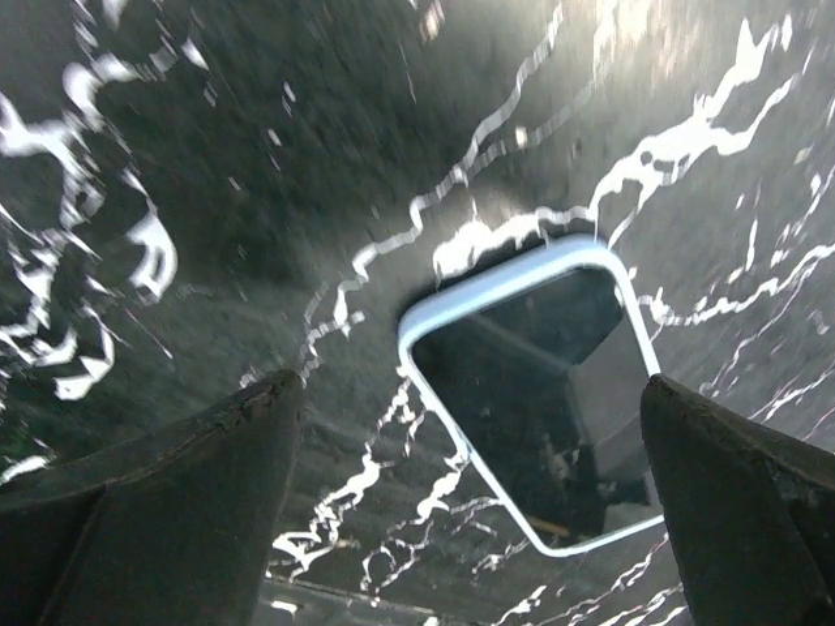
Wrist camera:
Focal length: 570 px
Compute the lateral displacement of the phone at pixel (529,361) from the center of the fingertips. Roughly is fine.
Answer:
19 millimetres to the right.
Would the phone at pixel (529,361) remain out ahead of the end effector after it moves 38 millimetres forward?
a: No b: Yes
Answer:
a: No
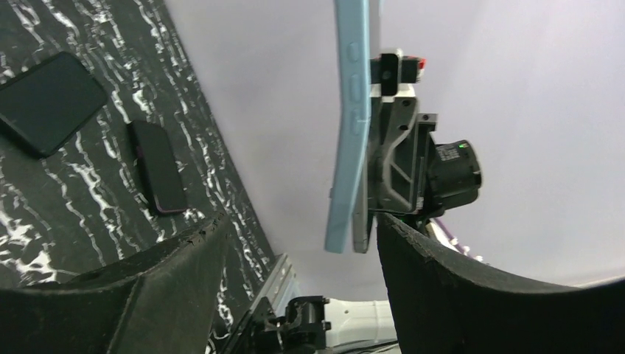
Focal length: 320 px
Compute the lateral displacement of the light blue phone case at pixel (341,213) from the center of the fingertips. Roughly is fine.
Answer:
20 millimetres to the right.
